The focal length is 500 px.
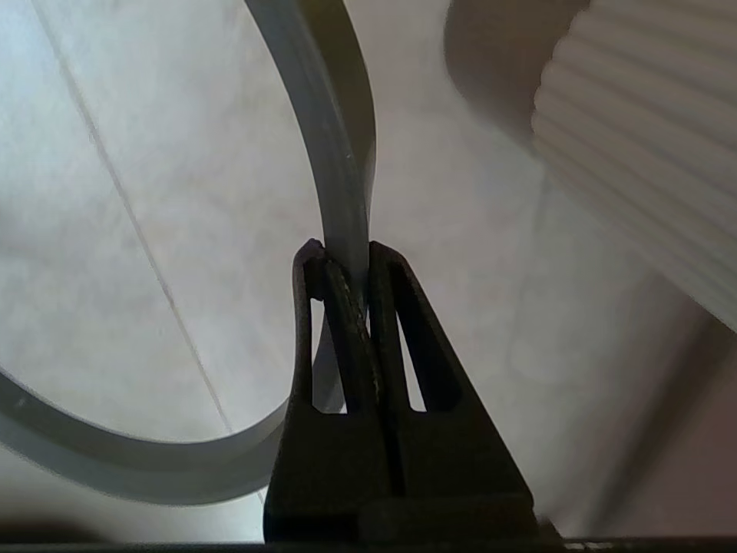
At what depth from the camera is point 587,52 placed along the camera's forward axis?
0.678 feet

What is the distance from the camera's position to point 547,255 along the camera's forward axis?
18.60 inches

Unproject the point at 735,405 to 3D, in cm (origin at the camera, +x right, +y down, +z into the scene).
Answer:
(44.2, 15.7, 63.5)

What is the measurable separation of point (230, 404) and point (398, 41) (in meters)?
0.336

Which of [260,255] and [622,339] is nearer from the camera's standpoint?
[260,255]

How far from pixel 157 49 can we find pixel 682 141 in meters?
0.243

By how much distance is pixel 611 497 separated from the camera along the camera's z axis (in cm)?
92.8

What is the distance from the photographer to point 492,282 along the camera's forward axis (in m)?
0.469

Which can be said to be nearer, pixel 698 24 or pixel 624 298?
pixel 698 24

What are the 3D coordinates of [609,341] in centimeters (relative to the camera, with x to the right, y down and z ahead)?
(28.1, 7.7, 60.7)

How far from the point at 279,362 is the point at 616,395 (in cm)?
50.3

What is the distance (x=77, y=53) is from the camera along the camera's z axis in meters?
0.239

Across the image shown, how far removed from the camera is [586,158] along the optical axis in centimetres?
22.4

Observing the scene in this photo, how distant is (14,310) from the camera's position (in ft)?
1.028

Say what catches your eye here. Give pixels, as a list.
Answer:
- grey rim ring (327, 130)

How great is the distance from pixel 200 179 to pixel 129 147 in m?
0.046

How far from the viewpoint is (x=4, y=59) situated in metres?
0.228

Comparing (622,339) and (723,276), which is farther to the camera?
(622,339)
